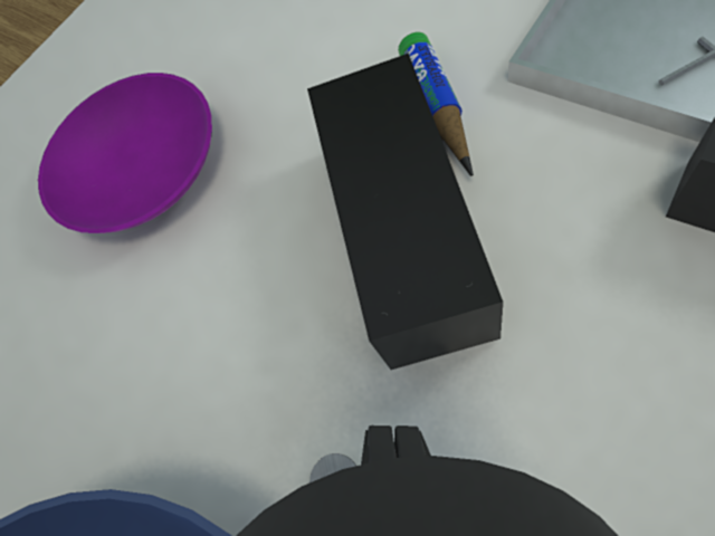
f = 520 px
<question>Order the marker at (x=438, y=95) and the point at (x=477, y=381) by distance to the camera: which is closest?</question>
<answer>the point at (x=477, y=381)</answer>
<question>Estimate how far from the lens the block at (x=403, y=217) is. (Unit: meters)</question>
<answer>0.217 m</answer>
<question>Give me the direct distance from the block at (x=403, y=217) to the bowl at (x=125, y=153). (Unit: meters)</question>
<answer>0.211 m</answer>
